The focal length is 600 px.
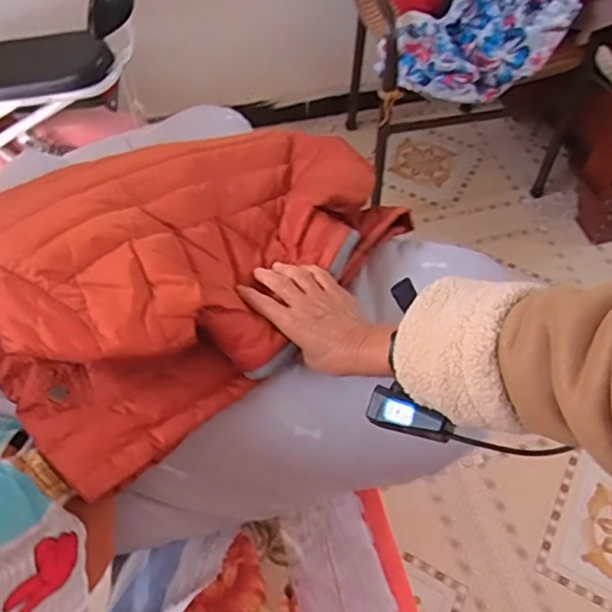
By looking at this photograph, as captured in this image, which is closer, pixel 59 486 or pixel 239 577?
pixel 59 486

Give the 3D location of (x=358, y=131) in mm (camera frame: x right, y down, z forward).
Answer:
(172, -575, 1956)

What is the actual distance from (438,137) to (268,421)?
155.0cm

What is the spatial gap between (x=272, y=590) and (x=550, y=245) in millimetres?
1349

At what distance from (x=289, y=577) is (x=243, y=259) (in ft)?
1.360

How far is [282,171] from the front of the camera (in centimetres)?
74.6

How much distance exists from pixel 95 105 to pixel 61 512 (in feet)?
3.436

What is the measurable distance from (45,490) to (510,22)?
4.396 ft

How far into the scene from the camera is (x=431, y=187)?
1824 millimetres

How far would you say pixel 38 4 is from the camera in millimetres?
1864

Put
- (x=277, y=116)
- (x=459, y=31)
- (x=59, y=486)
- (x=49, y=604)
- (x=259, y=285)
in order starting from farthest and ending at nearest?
1. (x=277, y=116)
2. (x=459, y=31)
3. (x=259, y=285)
4. (x=59, y=486)
5. (x=49, y=604)

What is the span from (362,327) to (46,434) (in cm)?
29.8

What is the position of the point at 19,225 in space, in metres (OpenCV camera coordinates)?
(-0.258, -0.073, 0.535)

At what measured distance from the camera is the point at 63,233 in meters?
0.532

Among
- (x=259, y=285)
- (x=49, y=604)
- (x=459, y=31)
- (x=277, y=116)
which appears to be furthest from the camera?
(x=277, y=116)

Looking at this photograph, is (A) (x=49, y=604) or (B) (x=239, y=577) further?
(B) (x=239, y=577)

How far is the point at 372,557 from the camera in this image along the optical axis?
2.588 ft

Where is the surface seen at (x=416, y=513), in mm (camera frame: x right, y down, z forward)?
(228, 426, 1233)

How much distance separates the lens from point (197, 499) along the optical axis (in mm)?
651

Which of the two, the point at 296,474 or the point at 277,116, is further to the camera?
the point at 277,116

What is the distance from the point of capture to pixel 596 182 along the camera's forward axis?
1.715m

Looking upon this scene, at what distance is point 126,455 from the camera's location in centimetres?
51.9

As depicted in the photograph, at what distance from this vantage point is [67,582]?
483 mm
